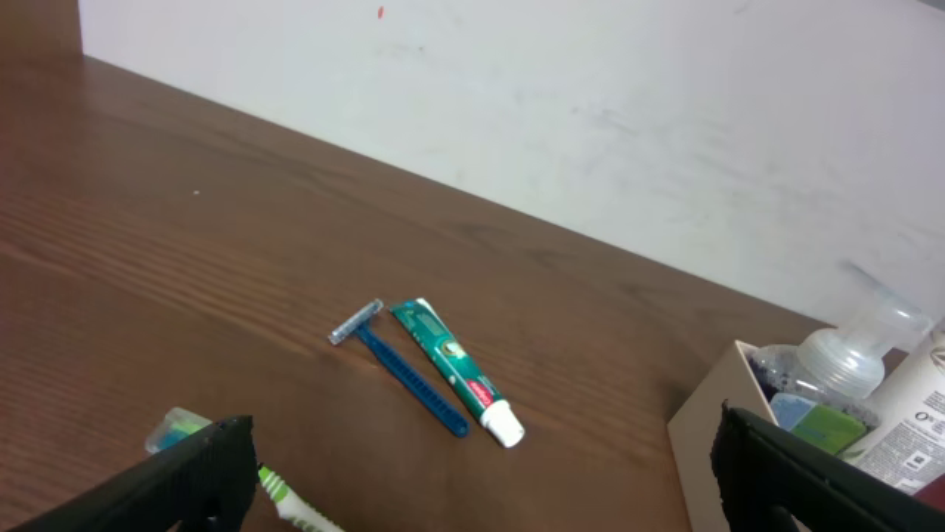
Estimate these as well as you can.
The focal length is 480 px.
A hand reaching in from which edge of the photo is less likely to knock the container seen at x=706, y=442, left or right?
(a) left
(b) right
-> a
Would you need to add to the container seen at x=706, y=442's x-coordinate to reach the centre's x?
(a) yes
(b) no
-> b
